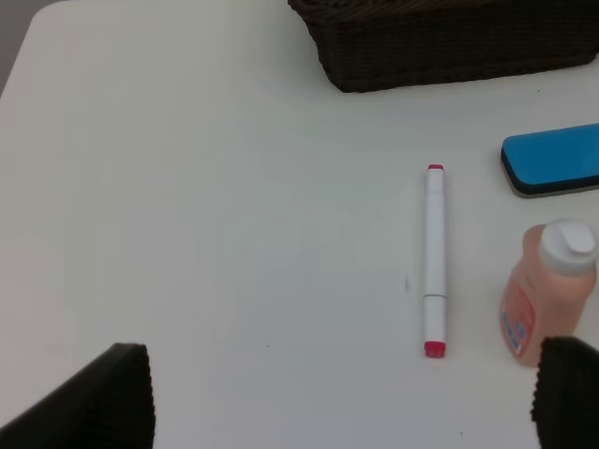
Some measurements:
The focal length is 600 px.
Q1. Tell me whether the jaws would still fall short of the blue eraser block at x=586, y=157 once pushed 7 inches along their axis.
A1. Yes

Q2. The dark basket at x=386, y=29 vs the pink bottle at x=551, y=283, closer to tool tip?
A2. The pink bottle — that one's closer.

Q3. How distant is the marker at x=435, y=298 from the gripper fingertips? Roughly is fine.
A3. approx 11 inches

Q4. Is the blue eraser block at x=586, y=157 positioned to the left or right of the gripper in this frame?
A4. Pretty sure it's right.

